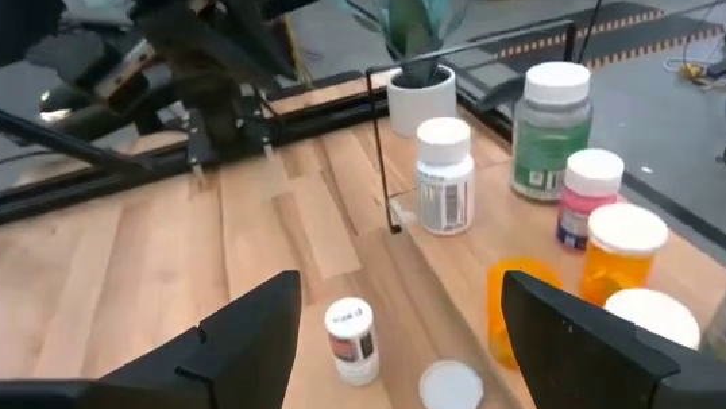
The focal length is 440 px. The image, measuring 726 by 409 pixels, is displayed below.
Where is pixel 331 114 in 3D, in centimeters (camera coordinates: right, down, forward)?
(-5.1, -14.6, 70.5)

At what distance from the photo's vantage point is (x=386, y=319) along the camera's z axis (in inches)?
15.02

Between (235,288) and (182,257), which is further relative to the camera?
(182,257)

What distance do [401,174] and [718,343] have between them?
0.368 metres

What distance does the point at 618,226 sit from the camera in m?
0.273

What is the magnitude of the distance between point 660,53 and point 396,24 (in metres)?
2.836

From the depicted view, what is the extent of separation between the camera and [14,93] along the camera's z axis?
981mm

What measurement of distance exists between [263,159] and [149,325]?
299 mm

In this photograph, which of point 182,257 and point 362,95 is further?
point 362,95

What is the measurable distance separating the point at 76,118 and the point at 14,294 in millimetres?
363

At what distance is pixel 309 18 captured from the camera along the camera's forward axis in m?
3.680

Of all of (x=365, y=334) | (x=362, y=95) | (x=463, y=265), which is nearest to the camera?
(x=365, y=334)

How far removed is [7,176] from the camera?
70.2 cm

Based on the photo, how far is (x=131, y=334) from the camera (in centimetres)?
41.4

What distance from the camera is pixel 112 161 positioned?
0.620m

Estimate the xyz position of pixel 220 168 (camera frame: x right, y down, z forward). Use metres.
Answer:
(-0.212, -0.054, 0.649)

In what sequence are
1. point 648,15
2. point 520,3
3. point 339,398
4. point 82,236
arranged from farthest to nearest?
point 520,3 > point 648,15 > point 82,236 > point 339,398

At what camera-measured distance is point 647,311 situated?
0.665 ft

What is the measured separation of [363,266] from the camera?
438 mm

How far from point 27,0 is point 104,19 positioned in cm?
340.3

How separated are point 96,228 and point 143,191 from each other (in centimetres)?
8.6

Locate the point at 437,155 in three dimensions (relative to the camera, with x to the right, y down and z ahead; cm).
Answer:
(5.9, -3.8, 34.6)

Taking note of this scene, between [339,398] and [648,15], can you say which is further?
[648,15]
